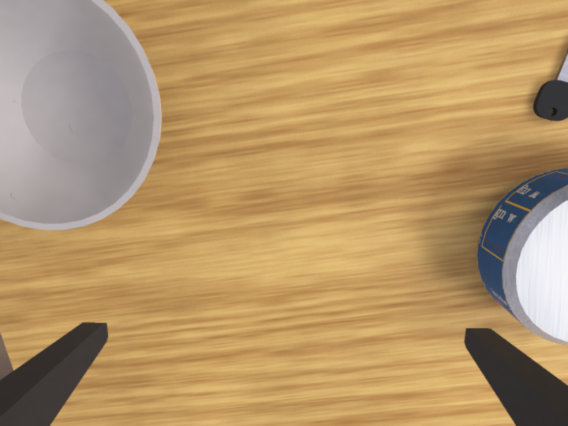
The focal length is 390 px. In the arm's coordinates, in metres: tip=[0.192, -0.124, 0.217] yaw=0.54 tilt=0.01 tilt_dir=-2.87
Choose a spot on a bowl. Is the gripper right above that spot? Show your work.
Bowl: pixel (72, 113)
Going straight down, the gripper lands at: (289, 216)
Error right in the picture: about -0.111 m
Error up in the picture: about 0.054 m
Picture right, in the arm's axes = (cos(yaw), sin(yaw)) = (cos(0.54), sin(0.54)) = (0.858, 0.514)
Picture up, in the arm's axes = (-sin(yaw), cos(yaw)) = (-0.514, 0.858)
Move = error right * picture right + error up * picture up = -0.111 * (0.858, 0.514) + 0.054 * (-0.514, 0.858) = (-0.123, -0.011) m
Target = tip + move = (0.192, -0.124) + (-0.123, -0.011) = (0.069, -0.135) m
Distance to move = sqrt((-0.123)^2 + (-0.011)^2) = 0.123 m
Lined up (within 0.02 m)? 0.123 >= 0.02, so no
